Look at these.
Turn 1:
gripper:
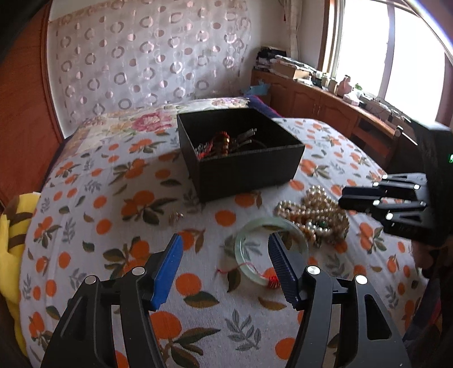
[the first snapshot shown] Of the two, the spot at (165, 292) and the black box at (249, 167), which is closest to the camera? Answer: the spot at (165, 292)
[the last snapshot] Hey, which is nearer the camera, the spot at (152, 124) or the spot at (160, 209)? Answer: the spot at (160, 209)
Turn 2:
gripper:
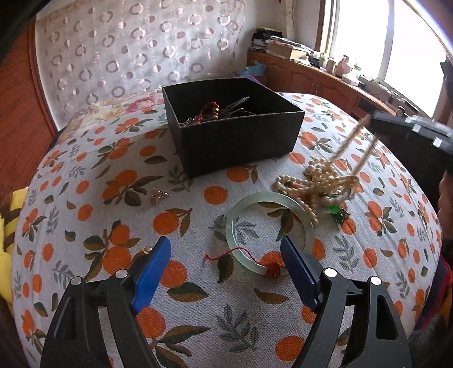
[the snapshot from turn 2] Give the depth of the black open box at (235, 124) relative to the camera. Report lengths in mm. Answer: around 135 millimetres
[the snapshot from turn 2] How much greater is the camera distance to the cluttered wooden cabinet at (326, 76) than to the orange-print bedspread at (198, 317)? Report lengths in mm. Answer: around 905 millimetres
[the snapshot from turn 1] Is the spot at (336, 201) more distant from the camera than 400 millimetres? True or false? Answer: false
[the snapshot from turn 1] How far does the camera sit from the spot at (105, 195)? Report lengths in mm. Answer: around 185 millimetres
